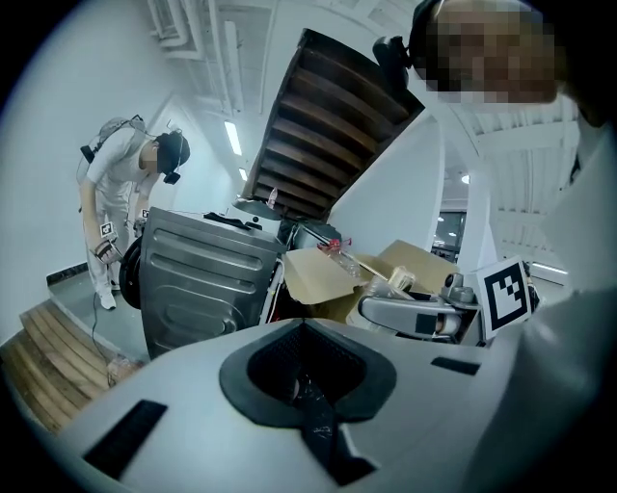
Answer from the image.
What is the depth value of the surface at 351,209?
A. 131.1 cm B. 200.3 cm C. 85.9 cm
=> B
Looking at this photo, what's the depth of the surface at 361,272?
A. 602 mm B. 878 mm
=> B
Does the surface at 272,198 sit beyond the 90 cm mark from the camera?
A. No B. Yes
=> B
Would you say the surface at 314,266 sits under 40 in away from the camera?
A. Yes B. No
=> A
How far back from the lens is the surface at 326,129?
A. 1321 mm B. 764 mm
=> A
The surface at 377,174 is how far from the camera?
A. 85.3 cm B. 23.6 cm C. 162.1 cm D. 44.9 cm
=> C
